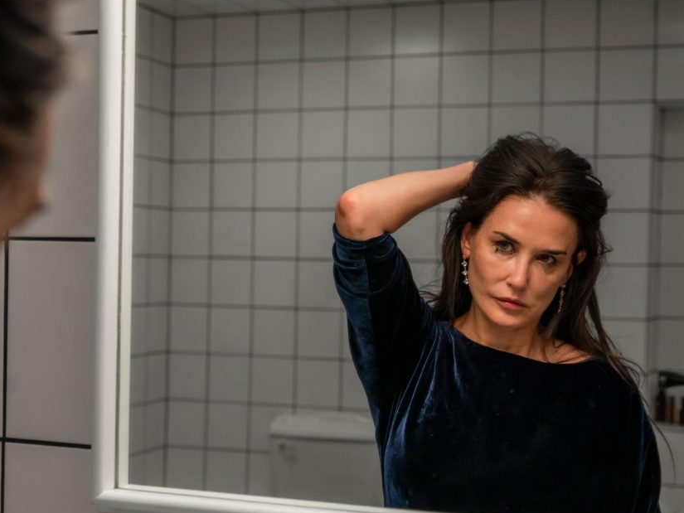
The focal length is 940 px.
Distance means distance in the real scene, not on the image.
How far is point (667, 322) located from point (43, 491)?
719 millimetres

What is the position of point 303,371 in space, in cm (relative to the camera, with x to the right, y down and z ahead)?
(-4, 12, 98)

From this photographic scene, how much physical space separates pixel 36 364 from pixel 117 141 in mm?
281

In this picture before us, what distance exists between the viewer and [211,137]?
101cm

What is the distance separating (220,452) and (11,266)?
343 millimetres

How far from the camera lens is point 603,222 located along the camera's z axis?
890mm

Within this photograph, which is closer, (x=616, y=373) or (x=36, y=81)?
(x=36, y=81)

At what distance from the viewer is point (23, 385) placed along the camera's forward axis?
110cm

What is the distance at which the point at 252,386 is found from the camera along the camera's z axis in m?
1.00

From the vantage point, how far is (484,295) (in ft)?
3.03

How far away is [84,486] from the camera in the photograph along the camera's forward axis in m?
1.07

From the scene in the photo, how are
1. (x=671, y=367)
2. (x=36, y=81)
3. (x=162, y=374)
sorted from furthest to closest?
(x=162, y=374) → (x=671, y=367) → (x=36, y=81)

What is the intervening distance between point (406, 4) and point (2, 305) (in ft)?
1.91

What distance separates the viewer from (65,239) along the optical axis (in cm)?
108

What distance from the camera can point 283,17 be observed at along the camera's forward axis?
990 millimetres

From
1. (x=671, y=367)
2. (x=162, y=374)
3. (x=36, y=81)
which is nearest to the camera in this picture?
(x=36, y=81)

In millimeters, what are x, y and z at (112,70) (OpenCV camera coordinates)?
(-255, -206, 1042)

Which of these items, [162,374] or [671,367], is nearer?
[671,367]

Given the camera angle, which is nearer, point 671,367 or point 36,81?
point 36,81

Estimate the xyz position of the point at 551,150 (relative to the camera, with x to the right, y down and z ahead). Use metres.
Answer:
(0.20, -0.10, 0.90)

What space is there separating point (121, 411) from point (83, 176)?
10.7 inches

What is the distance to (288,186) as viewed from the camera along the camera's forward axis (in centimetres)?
98

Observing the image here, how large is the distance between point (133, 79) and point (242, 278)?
0.84 feet
